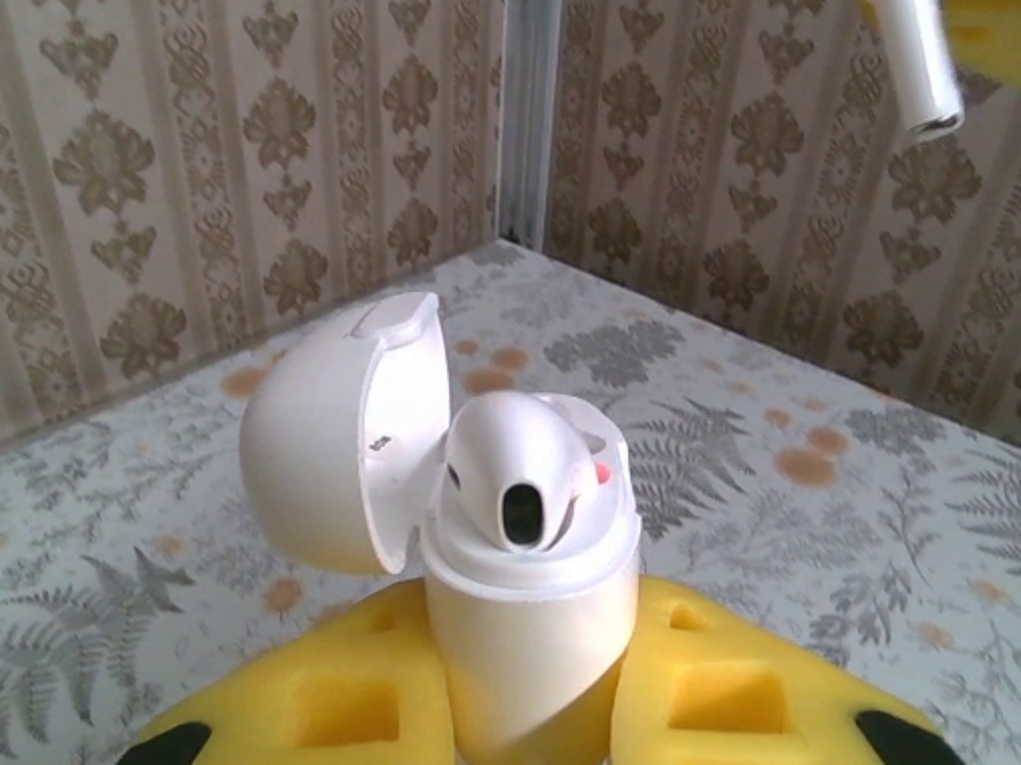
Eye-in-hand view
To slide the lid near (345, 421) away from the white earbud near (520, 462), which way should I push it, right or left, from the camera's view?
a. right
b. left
b. left
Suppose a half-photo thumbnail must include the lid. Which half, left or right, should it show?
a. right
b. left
b. left
